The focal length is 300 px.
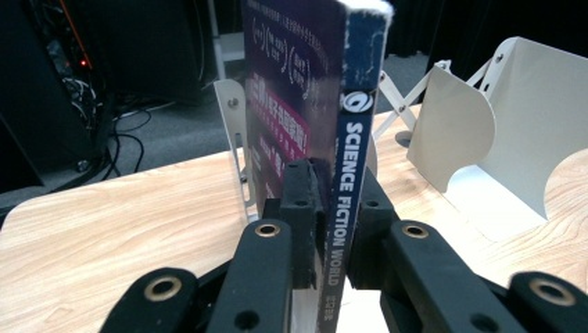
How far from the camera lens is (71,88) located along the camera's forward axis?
4.569 feet

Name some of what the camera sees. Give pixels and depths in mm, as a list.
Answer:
- thin paperback book (347, 139): 63 mm

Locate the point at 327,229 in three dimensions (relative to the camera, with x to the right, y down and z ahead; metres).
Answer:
(0.008, 0.016, 0.075)

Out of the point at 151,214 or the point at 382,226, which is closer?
the point at 382,226

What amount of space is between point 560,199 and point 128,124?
6.024 feet

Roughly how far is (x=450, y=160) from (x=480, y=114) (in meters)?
0.067

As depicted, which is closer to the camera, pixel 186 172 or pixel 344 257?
pixel 344 257

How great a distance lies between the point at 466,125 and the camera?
0.302m

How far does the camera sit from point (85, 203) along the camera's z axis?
37.5 cm

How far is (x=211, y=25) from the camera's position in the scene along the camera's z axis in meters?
1.563

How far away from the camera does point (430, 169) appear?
37.3 cm

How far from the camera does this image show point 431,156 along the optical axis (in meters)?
0.364

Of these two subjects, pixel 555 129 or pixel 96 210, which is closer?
pixel 555 129

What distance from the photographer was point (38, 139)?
124.0cm

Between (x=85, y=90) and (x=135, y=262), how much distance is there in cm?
153.0

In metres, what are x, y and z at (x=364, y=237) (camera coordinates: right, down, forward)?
(0.018, 0.019, 0.079)

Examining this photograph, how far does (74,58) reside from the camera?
4.965 feet

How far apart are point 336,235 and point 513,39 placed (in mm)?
386
